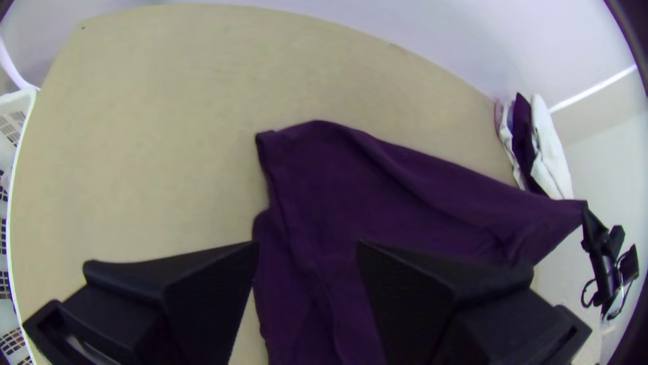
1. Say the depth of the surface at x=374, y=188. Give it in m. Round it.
0.26 metres
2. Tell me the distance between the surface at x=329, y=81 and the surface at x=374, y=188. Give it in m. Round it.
0.15 metres
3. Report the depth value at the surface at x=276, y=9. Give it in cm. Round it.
28 centimetres
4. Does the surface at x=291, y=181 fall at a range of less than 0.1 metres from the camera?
no
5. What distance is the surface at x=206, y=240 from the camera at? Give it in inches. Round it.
8 inches
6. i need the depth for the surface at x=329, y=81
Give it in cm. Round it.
28 centimetres
